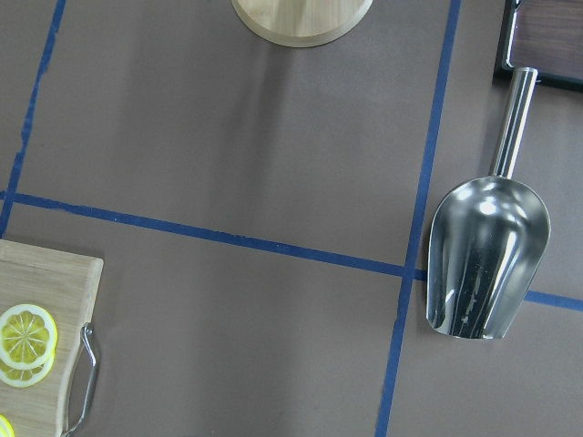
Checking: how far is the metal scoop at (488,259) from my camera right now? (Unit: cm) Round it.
36

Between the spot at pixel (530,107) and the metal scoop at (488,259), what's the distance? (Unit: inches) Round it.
6

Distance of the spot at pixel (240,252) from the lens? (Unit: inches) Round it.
16

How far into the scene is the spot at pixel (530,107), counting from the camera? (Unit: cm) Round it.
41

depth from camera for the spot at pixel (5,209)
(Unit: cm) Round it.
42

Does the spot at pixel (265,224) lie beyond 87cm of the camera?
Nope.

